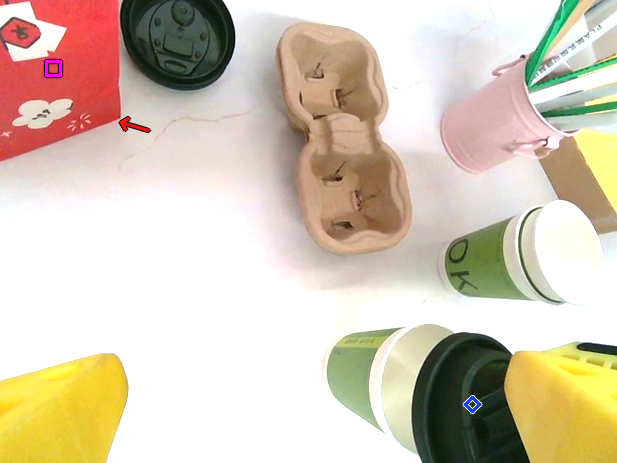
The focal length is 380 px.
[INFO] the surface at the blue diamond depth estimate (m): 0.192
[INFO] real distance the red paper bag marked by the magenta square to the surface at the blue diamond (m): 0.293
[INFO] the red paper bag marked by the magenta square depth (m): 0.213
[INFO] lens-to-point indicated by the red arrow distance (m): 0.314
